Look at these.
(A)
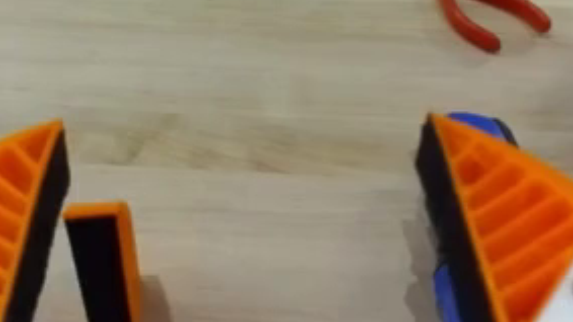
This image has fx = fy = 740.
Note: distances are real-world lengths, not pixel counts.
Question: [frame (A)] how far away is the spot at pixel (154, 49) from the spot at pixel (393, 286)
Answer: 0.228 metres

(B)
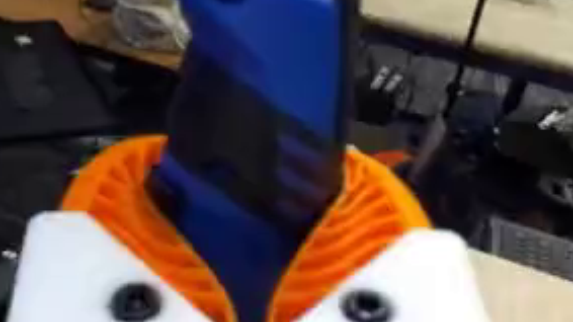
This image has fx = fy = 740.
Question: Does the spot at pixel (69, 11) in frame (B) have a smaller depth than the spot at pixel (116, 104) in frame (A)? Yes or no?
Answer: no

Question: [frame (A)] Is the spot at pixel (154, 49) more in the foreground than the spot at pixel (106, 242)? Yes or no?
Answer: no

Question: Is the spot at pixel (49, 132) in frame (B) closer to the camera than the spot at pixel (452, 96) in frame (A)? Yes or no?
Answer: no

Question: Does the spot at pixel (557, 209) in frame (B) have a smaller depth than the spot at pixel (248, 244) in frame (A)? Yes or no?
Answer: no

